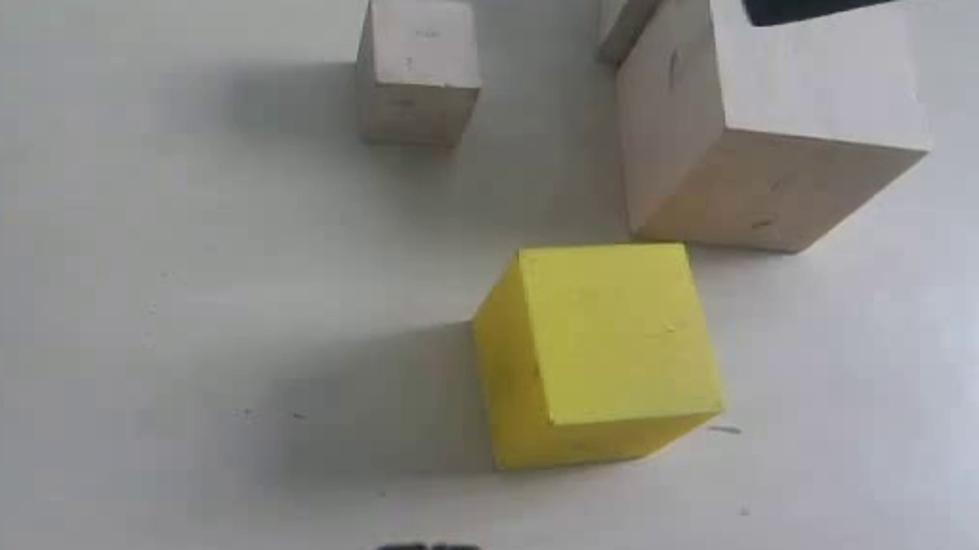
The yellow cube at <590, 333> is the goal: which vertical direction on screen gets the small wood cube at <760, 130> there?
down
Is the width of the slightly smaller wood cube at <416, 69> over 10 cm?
No.
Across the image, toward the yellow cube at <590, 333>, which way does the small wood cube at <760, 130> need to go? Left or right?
left
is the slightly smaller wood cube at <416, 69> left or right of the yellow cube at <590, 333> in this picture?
left
